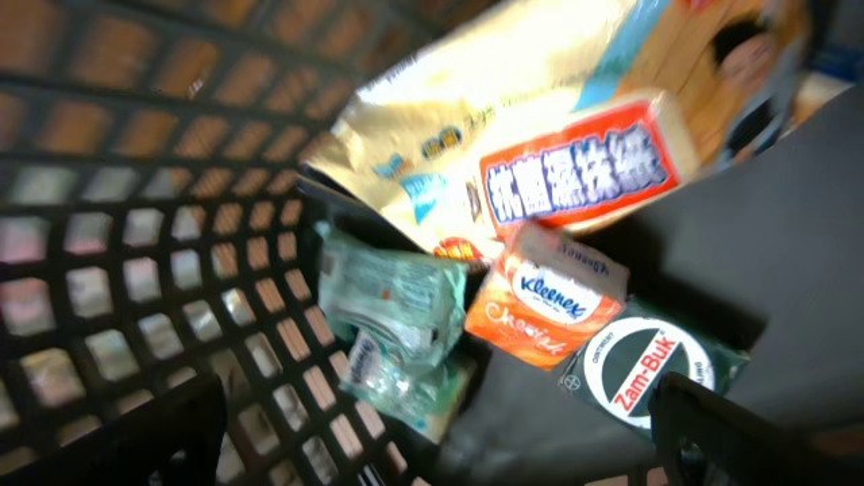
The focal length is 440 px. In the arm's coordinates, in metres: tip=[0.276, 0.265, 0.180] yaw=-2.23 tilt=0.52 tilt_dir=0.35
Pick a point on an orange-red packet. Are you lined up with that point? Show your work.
Orange-red packet: pixel (554, 290)
Spot straight below the gripper: (539, 283)
Offset right in the picture ≈ 0.006 m
Offset up in the picture ≈ -0.003 m
Picture right, in the arm's axes = (cos(yaw), sin(yaw)) = (cos(-2.23), sin(-2.23)) = (-0.612, -0.790)
Picture up, in the arm's axes = (-sin(yaw), cos(yaw)) = (0.790, -0.612)
Move = offset right · picture right + offset up · picture up = 0.006 · (-0.612, -0.790) + (-0.003) · (0.790, -0.612) = (-0.006, -0.003) m
Goal = tip + move = (0.276, 0.265) + (-0.006, -0.003) = (0.270, 0.262) m
Distance to move = √((-0.006)² + (-0.003)²) = 0.007 m
Lined up (within 0.02 m)? 0.007 < 0.02, so yes
